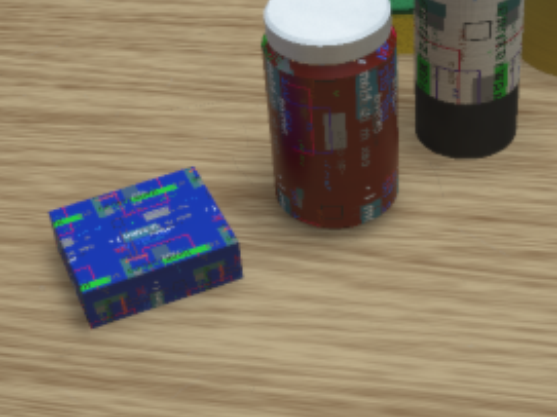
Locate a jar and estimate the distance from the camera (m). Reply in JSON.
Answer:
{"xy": [331, 99], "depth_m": 0.646}

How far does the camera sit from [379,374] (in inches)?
24.77

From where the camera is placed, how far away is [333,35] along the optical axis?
63.0cm

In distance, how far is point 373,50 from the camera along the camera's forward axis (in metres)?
0.64

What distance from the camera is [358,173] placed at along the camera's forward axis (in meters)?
0.68

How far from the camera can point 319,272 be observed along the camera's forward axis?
0.69 m

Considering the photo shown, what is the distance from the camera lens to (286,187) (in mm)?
701

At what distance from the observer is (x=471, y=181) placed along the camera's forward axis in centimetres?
73.3

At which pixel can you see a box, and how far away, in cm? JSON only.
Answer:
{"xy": [144, 247], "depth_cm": 66.9}

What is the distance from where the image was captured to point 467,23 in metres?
0.69
